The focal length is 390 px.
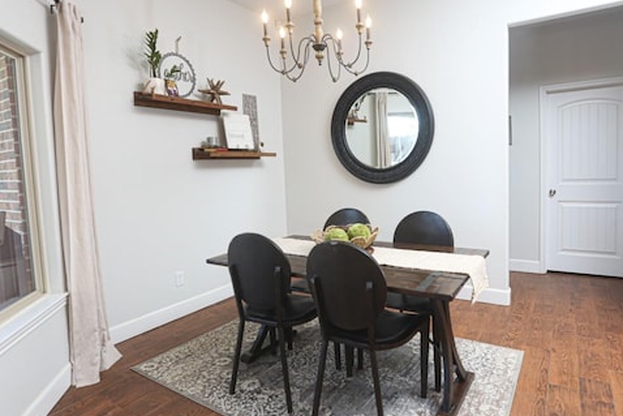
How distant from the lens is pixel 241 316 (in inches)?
87.8

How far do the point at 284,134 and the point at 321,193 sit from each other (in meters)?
0.82

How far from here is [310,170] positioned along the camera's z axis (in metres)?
4.29

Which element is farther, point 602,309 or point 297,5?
point 297,5

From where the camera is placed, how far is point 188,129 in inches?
134

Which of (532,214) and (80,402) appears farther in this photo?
(532,214)

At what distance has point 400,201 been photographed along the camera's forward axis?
376cm

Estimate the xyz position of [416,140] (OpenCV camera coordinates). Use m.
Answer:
(0.99, -0.64, 3.57)

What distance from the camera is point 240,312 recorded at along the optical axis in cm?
224

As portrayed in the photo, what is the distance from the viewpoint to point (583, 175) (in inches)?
158

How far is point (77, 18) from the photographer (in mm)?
2415

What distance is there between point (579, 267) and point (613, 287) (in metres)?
0.45

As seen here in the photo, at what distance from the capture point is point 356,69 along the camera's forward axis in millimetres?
3871

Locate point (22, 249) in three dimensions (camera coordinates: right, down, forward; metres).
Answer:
(-1.63, 0.23, 2.26)

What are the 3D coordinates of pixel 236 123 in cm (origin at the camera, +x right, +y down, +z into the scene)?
(-72, -83, 376)

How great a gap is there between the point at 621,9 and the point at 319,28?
11.2ft

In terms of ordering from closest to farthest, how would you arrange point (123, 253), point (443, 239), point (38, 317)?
point (38, 317) < point (443, 239) < point (123, 253)

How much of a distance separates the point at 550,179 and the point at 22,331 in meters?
4.69

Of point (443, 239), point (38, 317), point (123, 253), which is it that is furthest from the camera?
point (123, 253)

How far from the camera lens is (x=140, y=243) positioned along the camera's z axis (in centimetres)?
312

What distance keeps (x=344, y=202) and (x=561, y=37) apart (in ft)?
9.40

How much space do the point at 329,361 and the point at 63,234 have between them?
1.82m

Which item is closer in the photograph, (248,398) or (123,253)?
(248,398)
